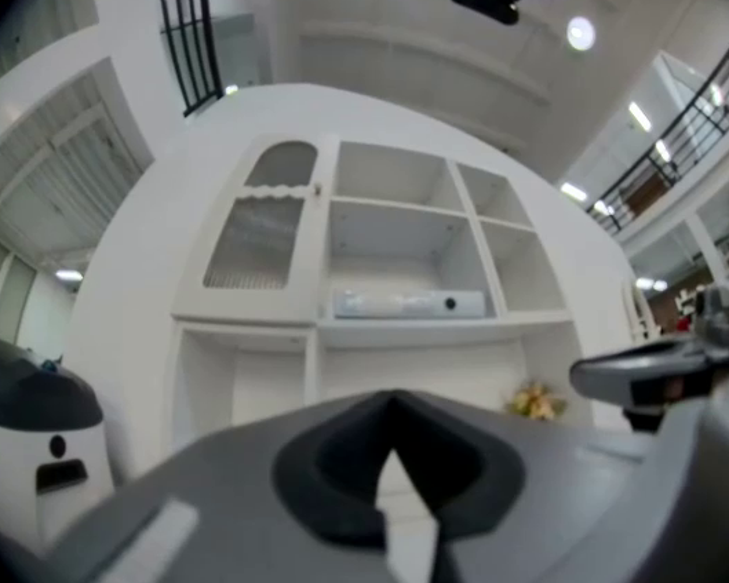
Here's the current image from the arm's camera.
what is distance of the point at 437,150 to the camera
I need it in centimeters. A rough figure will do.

111 cm

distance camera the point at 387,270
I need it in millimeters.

704 mm

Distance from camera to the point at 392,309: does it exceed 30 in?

no

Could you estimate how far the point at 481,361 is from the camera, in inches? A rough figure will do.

23 in

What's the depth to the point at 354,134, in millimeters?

1071 mm

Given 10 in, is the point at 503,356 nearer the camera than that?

no

